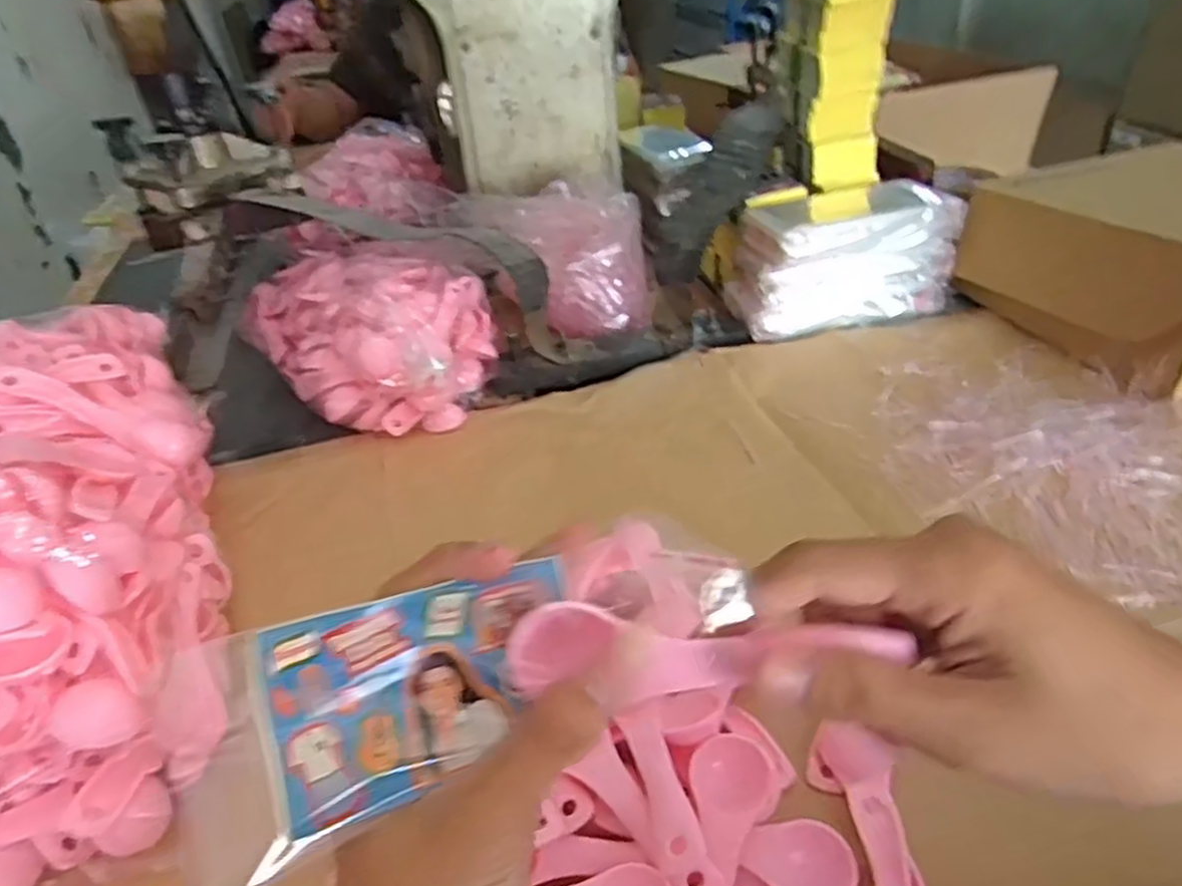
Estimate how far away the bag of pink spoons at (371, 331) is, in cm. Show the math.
Endpoints: (247, 335), (497, 335)
Physical size ≈ 22.1 cm
Apparent size = 497 − 247 = 250 px
Focal length ≈ 770 px
Distance from the camera = focal length × physical size / apparent size = 770 × 22.1 / 250 = 68.1 cm
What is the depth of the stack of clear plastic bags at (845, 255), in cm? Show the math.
Endpoints: (723, 285), (956, 244)
Physical size ≈ 22.4 cm
Apparent size = √((956 − 723)² + (285 − 244)²) = 237 px
Distance from the camera = focal length × physical size / apparent size = 770 × 22.4 / 237 = 72.8 cm
